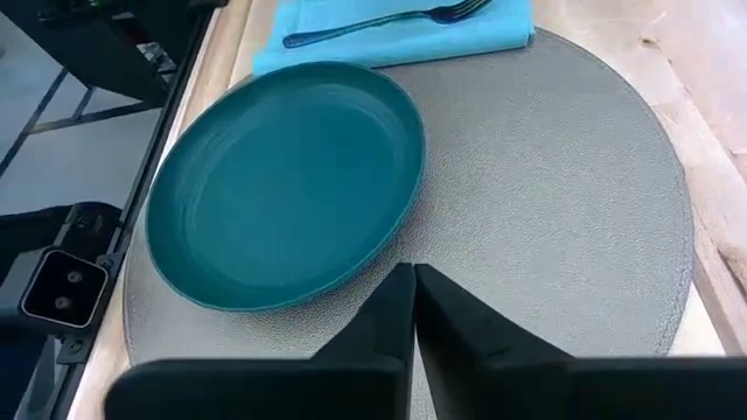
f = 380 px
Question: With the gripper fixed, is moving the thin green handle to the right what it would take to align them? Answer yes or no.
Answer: yes

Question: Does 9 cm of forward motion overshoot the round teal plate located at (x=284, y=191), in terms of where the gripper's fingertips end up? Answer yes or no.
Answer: no

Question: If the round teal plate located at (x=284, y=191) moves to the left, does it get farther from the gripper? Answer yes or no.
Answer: yes

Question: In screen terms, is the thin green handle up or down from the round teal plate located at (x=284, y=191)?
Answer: up

